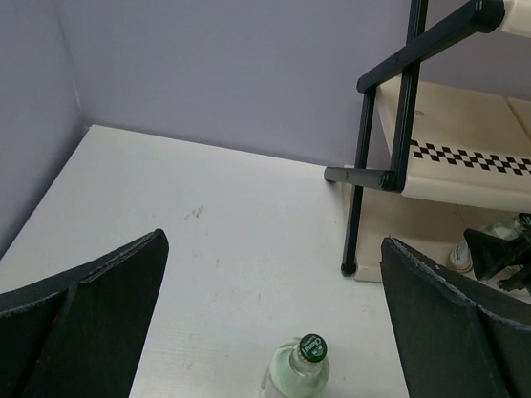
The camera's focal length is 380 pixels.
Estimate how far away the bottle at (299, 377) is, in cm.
38.0
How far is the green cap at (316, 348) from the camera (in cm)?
36.6
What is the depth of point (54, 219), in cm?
58.2
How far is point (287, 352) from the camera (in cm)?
38.4
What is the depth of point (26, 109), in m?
0.552
